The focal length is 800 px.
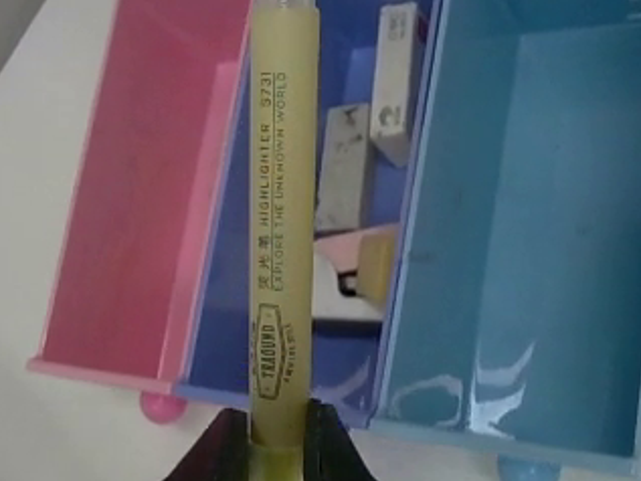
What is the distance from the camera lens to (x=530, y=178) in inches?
11.89

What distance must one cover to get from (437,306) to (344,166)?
0.293 ft

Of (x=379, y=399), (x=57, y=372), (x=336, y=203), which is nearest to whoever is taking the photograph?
(x=379, y=399)

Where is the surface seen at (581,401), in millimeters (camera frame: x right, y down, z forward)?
(89, 55, 269)

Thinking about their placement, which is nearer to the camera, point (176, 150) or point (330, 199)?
point (330, 199)

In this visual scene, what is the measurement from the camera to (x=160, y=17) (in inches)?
14.17

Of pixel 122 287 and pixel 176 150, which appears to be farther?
pixel 176 150

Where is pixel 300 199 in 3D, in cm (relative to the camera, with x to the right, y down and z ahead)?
(-0.4, -0.7, 13.9)

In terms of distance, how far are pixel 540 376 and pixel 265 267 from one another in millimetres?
169

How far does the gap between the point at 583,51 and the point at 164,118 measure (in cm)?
17.9

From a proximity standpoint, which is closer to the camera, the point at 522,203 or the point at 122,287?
the point at 522,203

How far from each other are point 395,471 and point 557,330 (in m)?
0.080

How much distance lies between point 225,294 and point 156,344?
0.294 ft

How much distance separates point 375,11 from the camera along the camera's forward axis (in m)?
0.325

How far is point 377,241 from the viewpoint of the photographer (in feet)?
0.945

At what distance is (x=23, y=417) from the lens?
1.311 feet

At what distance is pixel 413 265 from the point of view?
24.6 cm

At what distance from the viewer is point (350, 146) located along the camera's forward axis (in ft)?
1.087

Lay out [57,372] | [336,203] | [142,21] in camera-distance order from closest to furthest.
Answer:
1. [57,372]
2. [336,203]
3. [142,21]

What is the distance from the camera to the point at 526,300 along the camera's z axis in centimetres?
28.9

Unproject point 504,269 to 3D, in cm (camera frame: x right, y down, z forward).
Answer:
(6.8, 1.1, 29.6)

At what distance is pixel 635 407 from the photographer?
0.260 m

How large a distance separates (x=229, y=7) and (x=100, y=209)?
0.328 ft
